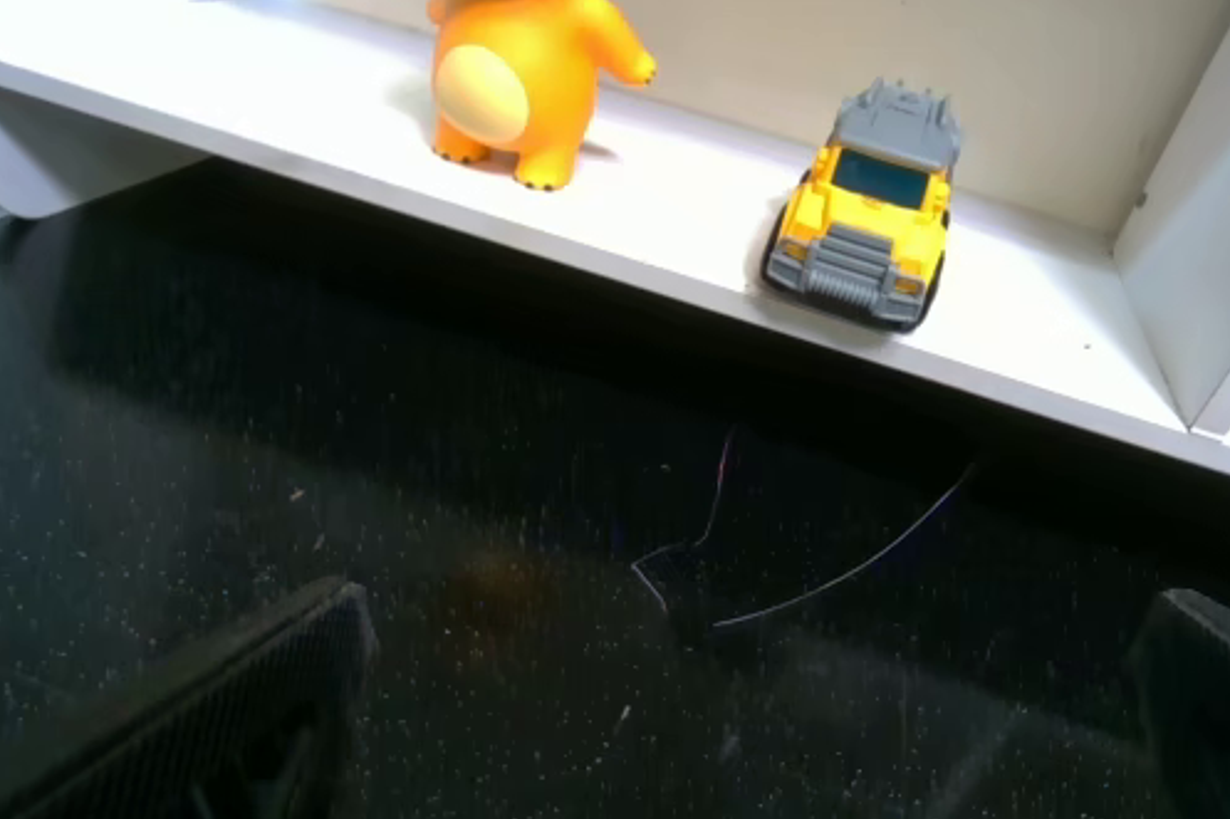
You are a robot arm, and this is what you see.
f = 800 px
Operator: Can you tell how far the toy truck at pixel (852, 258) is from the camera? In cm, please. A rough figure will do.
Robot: Looks like 27 cm.
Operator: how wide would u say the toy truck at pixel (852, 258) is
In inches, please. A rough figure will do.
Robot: Just about 2 in.
